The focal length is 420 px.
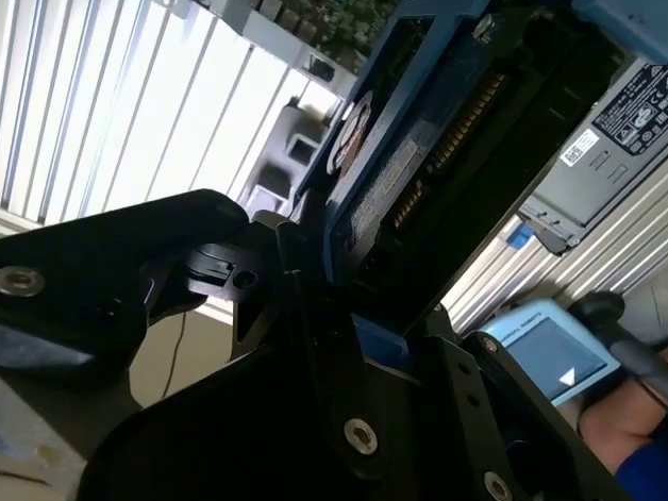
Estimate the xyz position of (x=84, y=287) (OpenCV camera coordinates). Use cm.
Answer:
(-4.3, 0.6, 7.2)

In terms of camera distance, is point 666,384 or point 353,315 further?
point 666,384

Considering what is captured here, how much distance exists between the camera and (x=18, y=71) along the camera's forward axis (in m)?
0.42

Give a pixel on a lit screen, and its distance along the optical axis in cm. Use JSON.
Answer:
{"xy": [548, 353], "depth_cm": 58.8}

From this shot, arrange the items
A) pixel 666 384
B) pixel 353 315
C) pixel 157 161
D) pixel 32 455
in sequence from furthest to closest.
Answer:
pixel 666 384 > pixel 157 161 > pixel 353 315 > pixel 32 455

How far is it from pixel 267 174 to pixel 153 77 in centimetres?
14.8

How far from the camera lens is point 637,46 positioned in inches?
3.09

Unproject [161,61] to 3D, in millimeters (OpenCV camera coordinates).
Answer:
(-171, -187, 413)

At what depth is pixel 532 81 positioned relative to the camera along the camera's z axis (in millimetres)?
85

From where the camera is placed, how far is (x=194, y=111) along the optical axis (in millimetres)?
440

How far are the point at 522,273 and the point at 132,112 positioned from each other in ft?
1.67

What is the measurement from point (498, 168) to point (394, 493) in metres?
0.07

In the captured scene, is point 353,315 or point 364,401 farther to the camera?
point 353,315

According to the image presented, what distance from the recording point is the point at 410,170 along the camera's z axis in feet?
0.33

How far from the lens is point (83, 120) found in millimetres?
445

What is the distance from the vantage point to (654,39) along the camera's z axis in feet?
0.25

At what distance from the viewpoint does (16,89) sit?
426mm

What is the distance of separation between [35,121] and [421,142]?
0.50m
